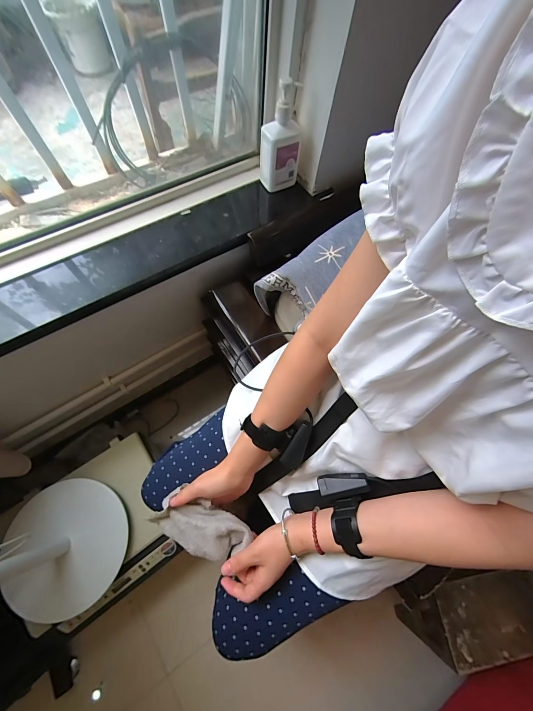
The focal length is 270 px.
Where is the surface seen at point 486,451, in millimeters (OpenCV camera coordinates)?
(200, 87, 248)

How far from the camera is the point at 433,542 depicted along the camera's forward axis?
0.30 m

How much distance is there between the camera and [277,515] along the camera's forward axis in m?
0.47

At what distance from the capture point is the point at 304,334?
0.35 m

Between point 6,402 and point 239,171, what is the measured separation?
810 mm

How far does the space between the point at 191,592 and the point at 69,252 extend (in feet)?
3.52

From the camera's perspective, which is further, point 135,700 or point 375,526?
point 135,700

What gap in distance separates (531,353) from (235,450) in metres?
0.36

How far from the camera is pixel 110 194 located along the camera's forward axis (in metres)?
0.72

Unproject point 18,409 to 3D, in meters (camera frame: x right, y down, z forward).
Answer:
(-0.645, 0.141, 0.711)

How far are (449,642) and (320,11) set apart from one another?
1304 millimetres

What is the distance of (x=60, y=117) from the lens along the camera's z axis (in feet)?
6.33

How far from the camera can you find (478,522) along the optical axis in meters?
0.28

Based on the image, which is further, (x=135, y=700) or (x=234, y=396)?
(x=135, y=700)

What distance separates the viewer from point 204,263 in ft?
2.06

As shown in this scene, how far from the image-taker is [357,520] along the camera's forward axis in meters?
0.36

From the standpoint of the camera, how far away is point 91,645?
0.88 meters

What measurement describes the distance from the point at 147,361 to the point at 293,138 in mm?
709

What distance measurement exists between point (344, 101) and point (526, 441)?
0.63 m

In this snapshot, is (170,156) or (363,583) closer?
(363,583)

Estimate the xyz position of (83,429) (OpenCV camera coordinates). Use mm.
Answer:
(-660, 267, 986)

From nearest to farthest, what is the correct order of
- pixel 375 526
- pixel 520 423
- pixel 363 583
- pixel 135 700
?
pixel 520 423 < pixel 375 526 < pixel 363 583 < pixel 135 700

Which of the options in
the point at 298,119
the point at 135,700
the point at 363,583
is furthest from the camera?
the point at 135,700
